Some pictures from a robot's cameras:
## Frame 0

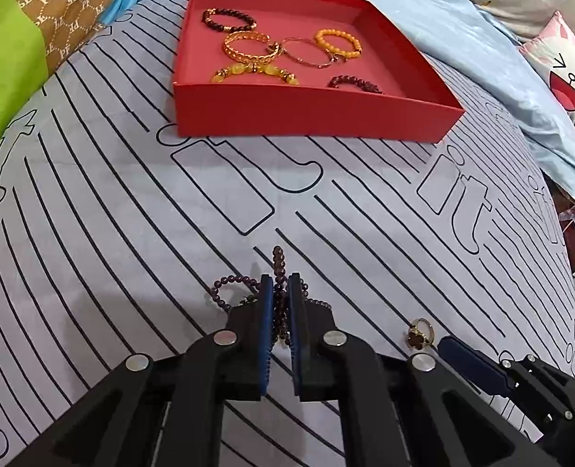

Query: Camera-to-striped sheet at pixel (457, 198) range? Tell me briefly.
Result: Roughly 22.9 cm.
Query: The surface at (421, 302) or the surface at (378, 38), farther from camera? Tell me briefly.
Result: Farther: the surface at (378, 38)
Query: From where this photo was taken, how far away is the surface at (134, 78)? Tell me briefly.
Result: Estimated at 19.8 cm.
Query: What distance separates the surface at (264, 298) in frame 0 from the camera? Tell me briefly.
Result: 10.2 cm, roughly.
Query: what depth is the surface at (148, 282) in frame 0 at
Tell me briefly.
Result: Close to 14.5 cm.
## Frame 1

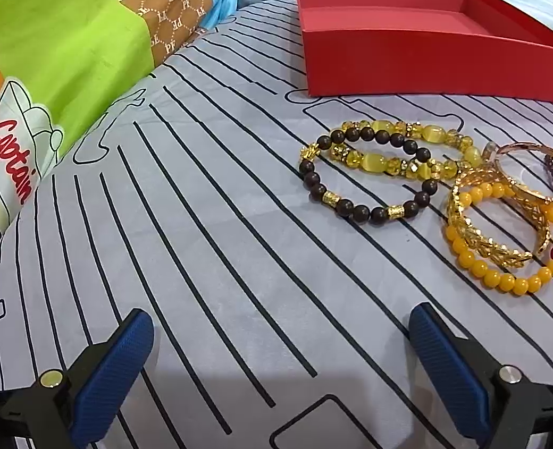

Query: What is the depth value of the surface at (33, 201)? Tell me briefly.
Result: Depth: 18.9 cm.
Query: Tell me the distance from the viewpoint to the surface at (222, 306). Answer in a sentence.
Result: Its depth is about 13.0 cm.
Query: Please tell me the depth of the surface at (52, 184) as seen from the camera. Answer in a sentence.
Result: I'd say 19.5 cm.
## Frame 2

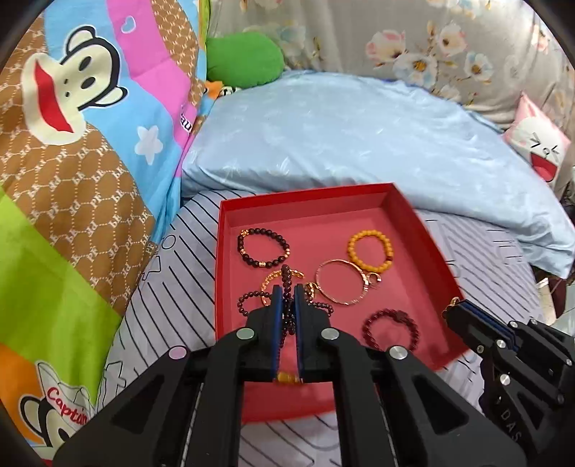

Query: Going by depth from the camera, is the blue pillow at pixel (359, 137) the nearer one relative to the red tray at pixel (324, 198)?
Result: No
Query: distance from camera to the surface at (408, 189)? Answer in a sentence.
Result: The depth is 30.8 cm.
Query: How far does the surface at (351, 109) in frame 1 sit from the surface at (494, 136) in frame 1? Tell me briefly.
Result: Somewhere around 9.6 cm.
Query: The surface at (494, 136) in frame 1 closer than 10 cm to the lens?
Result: No
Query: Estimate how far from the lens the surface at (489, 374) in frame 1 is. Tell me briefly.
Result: About 6.6 cm.
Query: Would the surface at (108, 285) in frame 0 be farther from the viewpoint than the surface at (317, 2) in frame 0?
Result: No
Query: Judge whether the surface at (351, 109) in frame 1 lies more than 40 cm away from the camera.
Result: No
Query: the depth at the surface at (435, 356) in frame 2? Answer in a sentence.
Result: The camera is 17.3 cm from the surface at (435, 356) in frame 2.
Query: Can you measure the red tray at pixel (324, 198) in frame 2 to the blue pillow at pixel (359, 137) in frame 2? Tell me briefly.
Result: About 21.5 cm.
